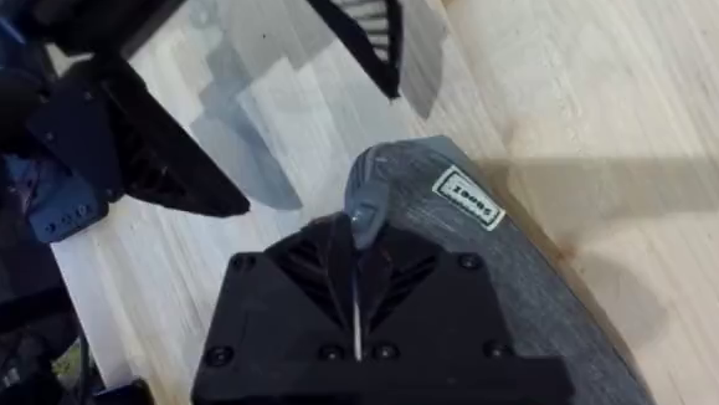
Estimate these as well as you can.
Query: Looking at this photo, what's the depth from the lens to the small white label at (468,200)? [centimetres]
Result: ~21.5 centimetres
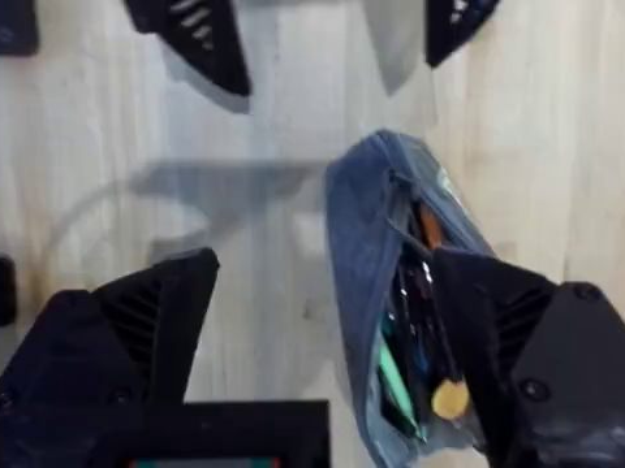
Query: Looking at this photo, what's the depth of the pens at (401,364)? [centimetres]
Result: ~33.8 centimetres
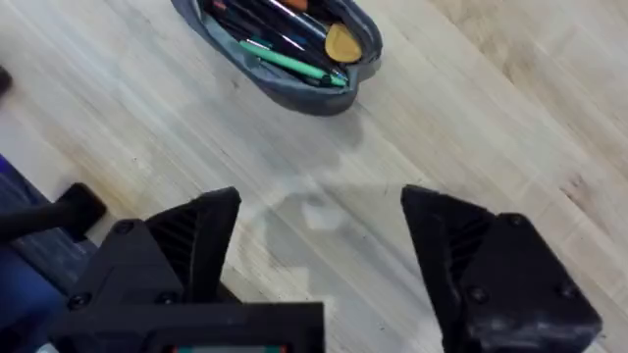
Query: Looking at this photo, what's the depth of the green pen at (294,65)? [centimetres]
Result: ~35.8 centimetres
